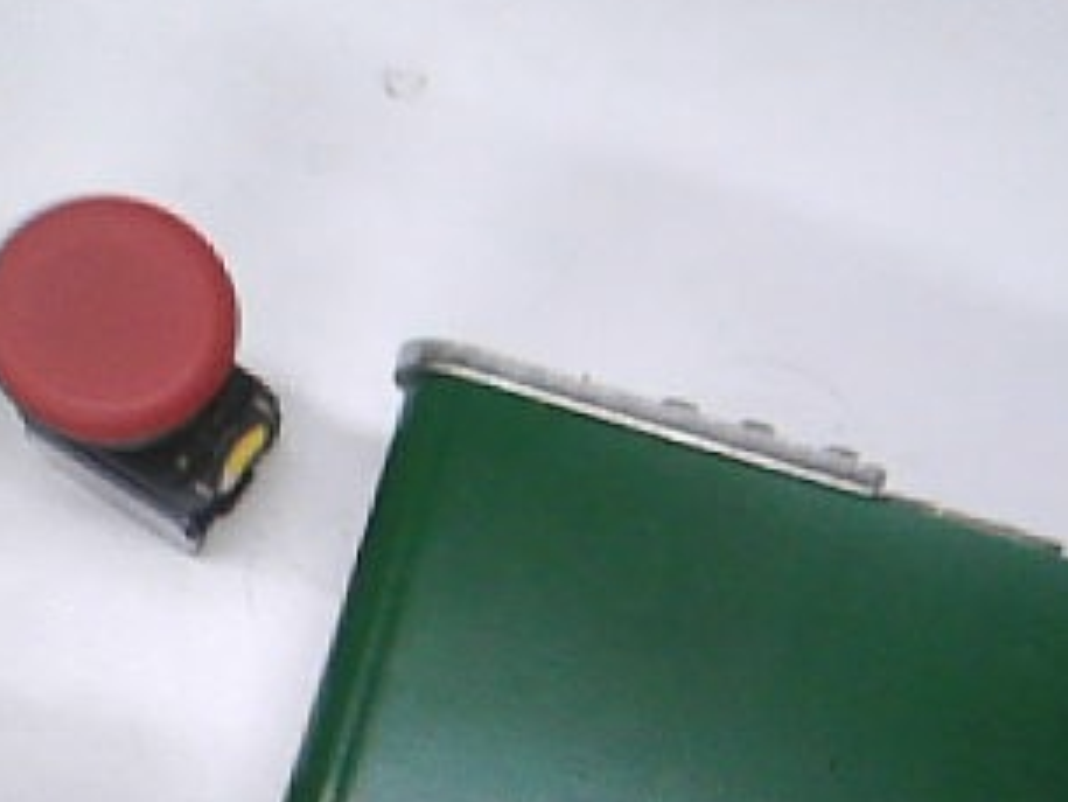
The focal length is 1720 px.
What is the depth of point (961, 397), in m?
0.366
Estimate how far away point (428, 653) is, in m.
0.268
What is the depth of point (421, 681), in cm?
26.7
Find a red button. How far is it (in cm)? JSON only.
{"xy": [106, 302], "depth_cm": 26.3}
